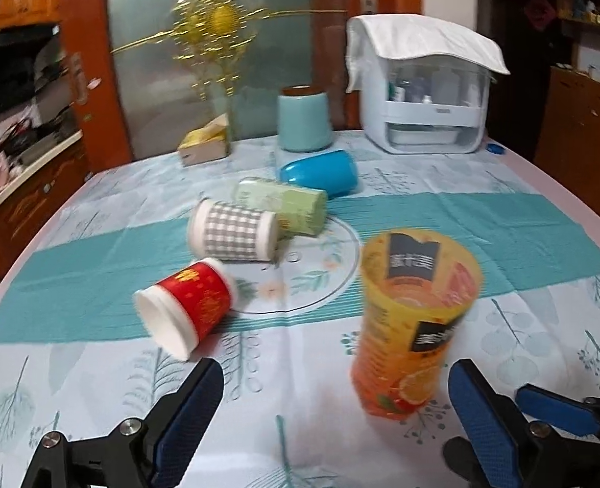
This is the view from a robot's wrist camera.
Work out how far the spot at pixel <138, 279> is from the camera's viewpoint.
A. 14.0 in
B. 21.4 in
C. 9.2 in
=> A
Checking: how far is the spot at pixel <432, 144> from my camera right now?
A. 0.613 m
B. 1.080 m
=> A
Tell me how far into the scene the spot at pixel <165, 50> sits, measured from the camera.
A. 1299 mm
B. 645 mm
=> B
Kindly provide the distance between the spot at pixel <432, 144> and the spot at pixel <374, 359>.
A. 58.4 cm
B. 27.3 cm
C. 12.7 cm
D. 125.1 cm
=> A
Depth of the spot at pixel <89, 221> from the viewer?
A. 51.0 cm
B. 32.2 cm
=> A
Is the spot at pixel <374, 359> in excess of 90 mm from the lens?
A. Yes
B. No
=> A
